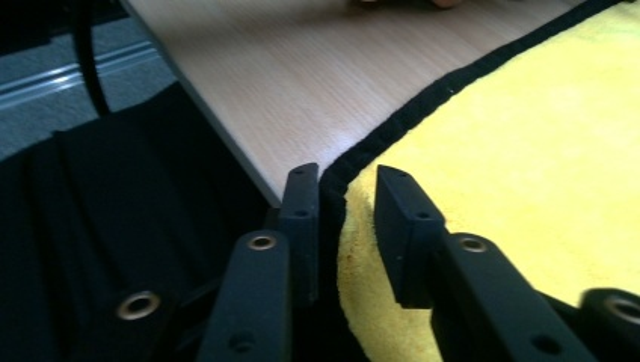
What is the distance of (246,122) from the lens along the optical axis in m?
0.14

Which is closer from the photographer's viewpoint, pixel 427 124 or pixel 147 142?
pixel 427 124

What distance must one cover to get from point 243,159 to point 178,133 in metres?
0.09

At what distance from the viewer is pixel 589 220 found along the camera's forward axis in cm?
12.3

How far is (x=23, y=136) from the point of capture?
89.3 centimetres

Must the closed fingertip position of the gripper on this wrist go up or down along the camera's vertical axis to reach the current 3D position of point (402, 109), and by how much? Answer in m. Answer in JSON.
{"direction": "up", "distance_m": 0.038}

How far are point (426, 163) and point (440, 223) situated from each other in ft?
0.17

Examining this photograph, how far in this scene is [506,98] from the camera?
153 mm

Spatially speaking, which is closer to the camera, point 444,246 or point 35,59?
point 444,246

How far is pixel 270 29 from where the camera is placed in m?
0.17

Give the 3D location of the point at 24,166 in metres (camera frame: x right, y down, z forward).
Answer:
(-0.169, -0.008, 0.186)

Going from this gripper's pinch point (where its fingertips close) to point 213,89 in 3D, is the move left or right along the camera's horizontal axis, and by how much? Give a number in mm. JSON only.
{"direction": "left", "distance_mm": 57}

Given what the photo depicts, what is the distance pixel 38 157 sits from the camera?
0.626 ft

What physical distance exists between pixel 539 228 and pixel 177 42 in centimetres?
17.4

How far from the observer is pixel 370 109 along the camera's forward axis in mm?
148

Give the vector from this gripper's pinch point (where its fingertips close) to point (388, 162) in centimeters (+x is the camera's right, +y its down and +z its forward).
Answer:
(1.6, -1.3, 0.8)

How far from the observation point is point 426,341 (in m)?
0.08

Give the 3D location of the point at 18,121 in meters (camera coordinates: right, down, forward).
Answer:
(-0.845, -0.167, 0.916)

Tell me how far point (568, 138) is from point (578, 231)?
0.05 m

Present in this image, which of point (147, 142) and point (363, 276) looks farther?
point (147, 142)

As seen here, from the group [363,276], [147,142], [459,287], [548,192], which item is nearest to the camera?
[459,287]

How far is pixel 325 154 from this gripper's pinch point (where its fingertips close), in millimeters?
29

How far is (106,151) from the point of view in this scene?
0.20 m

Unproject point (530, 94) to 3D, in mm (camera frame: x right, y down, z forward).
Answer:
(101, -41, 156)

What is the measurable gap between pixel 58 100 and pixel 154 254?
1097mm

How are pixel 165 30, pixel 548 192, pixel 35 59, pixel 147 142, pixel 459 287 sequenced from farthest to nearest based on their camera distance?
1. pixel 35 59
2. pixel 147 142
3. pixel 165 30
4. pixel 548 192
5. pixel 459 287

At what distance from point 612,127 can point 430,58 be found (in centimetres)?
8.7
